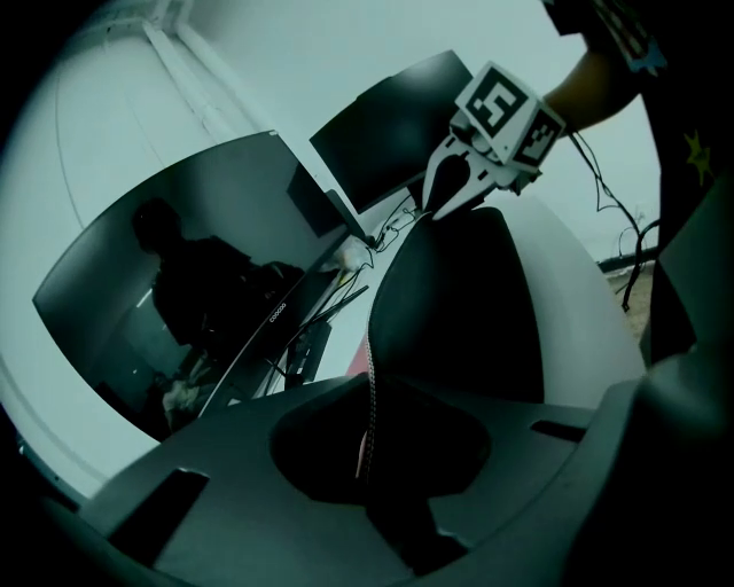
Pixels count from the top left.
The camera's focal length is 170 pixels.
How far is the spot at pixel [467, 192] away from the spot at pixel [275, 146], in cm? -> 45.4 centimetres
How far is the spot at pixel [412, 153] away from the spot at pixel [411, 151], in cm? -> 0.5 centimetres
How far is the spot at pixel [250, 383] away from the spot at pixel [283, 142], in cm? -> 59.7 centimetres
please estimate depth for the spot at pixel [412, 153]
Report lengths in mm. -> 423 millimetres
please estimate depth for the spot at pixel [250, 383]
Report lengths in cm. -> 31.6 centimetres
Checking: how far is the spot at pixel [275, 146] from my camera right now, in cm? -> 32.4 centimetres
